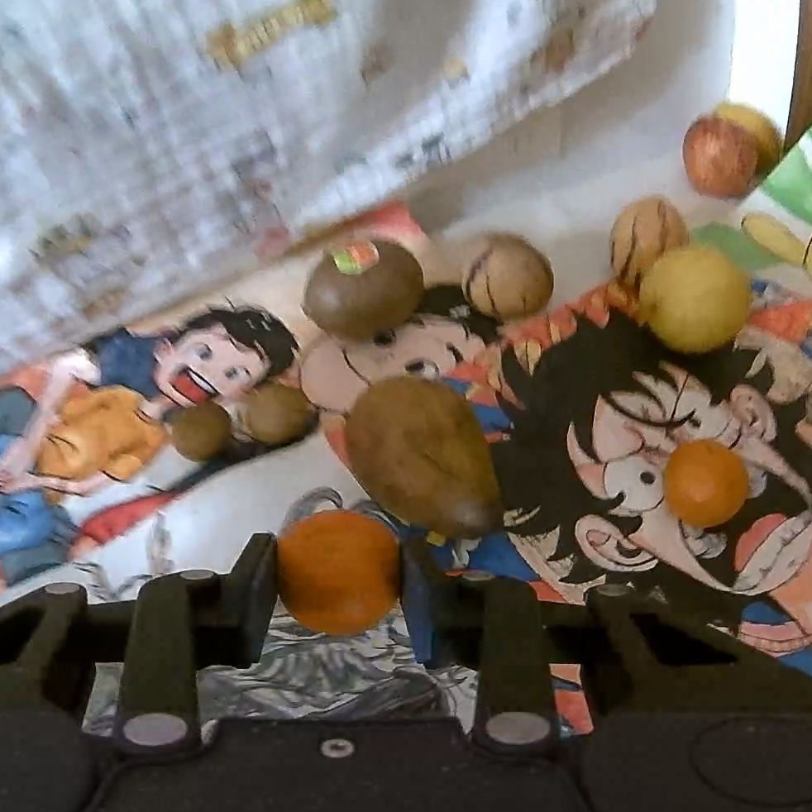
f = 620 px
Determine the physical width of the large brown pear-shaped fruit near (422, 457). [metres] 0.05 metres
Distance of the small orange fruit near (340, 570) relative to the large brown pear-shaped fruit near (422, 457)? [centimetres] 10 centimetres
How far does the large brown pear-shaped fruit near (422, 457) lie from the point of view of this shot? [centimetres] 22 centimetres
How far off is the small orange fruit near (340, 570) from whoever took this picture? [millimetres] 127 millimetres
